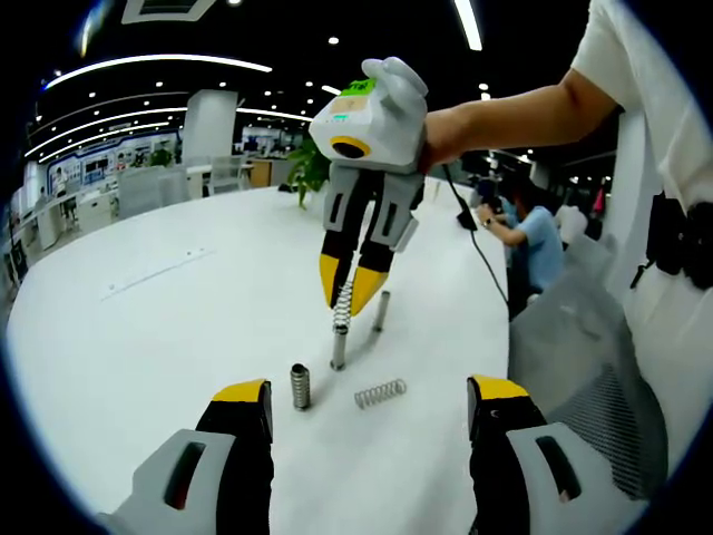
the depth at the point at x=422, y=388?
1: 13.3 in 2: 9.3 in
2
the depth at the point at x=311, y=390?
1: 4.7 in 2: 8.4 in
2
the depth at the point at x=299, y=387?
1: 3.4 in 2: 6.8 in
2
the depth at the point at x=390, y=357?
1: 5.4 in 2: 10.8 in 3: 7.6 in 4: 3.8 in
2
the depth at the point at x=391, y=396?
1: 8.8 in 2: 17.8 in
1
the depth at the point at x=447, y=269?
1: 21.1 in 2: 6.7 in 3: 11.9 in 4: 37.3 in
1
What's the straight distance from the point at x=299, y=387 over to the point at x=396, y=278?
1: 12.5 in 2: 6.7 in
1
